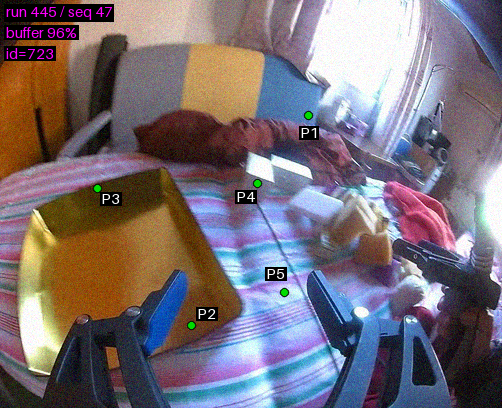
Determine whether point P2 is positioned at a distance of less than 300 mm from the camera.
Yes.
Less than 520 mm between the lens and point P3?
Yes.
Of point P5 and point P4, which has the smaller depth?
point P5
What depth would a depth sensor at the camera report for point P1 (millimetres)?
960
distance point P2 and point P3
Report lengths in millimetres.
263
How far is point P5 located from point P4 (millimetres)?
196
